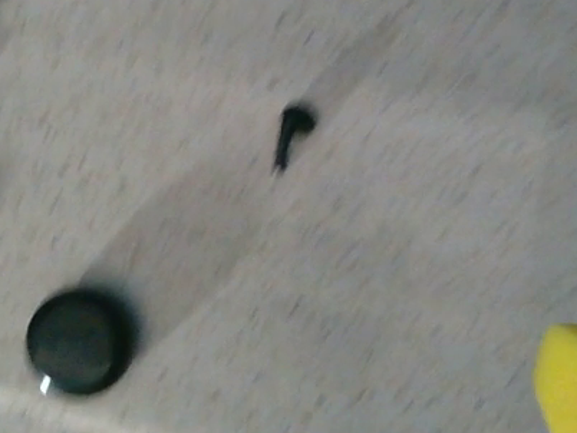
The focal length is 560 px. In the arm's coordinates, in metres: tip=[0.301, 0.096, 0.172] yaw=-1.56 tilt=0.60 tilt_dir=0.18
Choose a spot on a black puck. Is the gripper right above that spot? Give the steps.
Black puck: pixel (82, 329)
Spot straight below the gripper: (298, 268)
Offset right in the picture ≈ -0.097 m
Offset up in the picture ≈ -0.027 m
Picture right, in the arm's axes = (cos(yaw), sin(yaw)) = (cos(-1.56), sin(-1.56)) = (0.011, -1.000)
Picture up, in the arm's axes = (-sin(yaw), cos(yaw)) = (1.000, 0.011)
Move = offset right * picture right + offset up * picture up = -0.097 * (0.011, -1.000) + (-0.027) * (1.000, 0.011) = (-0.028, 0.097) m
New position = tip + move = (0.301, 0.096) + (-0.028, 0.097) = (0.273, 0.193) m
Length of the move = sqrt((-0.028)^2 + 0.097^2) = 0.101 m
Lined up (within 0.02 m)? 0.101 >= 0.02, so no
